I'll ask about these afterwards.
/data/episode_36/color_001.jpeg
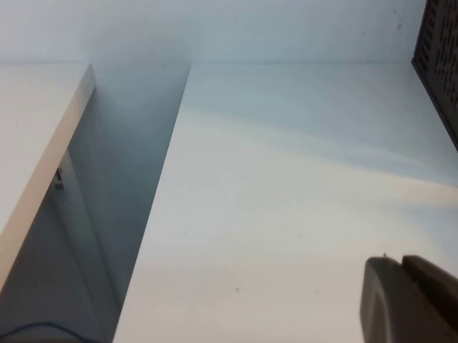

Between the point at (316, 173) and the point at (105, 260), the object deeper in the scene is the point at (105, 260).
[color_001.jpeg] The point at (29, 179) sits 0.384 metres from the camera.
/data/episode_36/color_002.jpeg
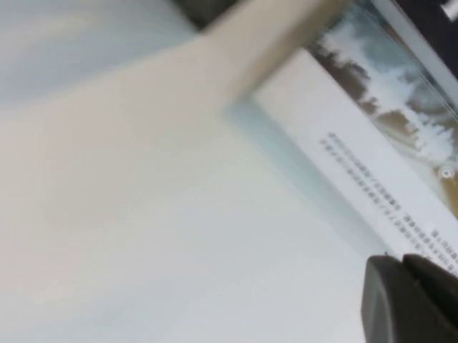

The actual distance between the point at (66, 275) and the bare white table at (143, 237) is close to 0.049 metres.
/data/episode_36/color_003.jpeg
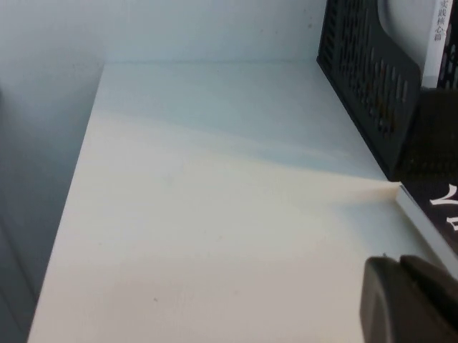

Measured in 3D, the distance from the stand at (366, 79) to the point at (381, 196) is 0.134 metres.
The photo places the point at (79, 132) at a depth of 0.591 metres.
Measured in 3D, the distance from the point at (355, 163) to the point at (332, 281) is 0.145 metres.
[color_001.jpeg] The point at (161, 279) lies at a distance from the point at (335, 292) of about 0.117 metres.
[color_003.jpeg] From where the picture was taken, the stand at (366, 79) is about 0.439 metres away.
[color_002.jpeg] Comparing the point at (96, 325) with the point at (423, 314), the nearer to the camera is the point at (423, 314).
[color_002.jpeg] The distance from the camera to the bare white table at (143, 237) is 0.235 metres.
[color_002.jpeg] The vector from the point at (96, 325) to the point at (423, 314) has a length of 0.202 metres.
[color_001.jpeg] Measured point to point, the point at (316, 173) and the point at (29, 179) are 0.254 metres apart.
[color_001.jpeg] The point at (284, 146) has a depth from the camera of 0.418 metres.
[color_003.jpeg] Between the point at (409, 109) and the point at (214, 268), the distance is 0.205 metres.
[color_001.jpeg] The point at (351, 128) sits 0.443 metres from the camera.
